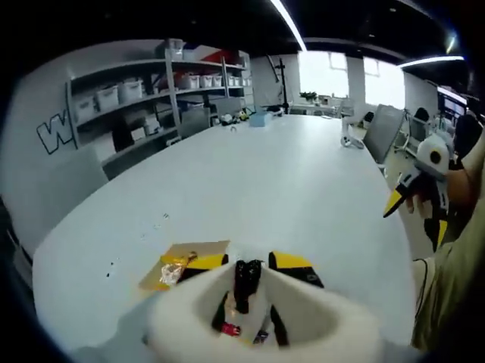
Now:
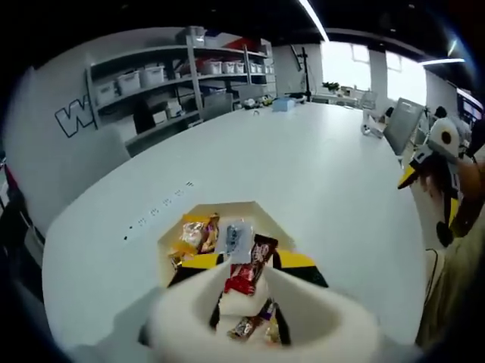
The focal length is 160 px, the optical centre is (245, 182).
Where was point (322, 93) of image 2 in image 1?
[299, 103]
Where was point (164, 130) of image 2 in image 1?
[142, 148]
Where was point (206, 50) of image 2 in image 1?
[184, 63]
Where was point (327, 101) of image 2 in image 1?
[305, 112]
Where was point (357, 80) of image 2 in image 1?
[334, 88]
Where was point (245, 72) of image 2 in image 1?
[222, 86]
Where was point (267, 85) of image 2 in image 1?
[245, 97]
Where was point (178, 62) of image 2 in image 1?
[156, 76]
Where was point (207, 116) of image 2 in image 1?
[185, 133]
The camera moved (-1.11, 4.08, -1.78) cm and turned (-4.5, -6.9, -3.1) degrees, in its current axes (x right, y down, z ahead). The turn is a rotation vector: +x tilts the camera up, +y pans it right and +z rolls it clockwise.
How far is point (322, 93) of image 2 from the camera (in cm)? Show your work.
In image 1: (299, 103)
Lens distortion: too large to triangulate
Depth by eye ≈ 282.4 cm
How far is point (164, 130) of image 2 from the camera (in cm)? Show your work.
In image 1: (142, 148)
Lens distortion: too large to triangulate
Depth by eye ≈ 219.3 cm
